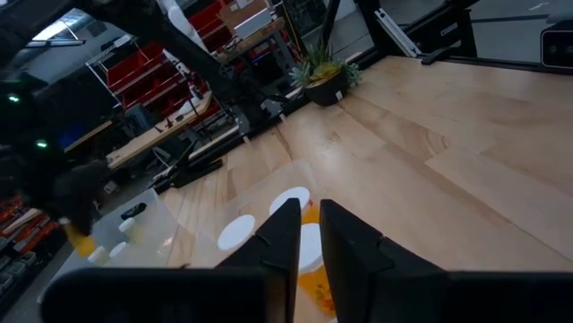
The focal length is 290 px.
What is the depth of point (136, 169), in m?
3.47
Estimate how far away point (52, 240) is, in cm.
351.7
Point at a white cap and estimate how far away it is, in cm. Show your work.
Position in the image: (237, 231)
Endpoints: (218, 247), (253, 218)
Size in pixels = √((253 - 218)² + (247 - 218)²) = 45 px
Real size ≈ 4.4 cm
Depth = focal length × real size / size in pixels = 290 × 4.4 / 45 = 28.4 cm
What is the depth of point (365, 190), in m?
0.36
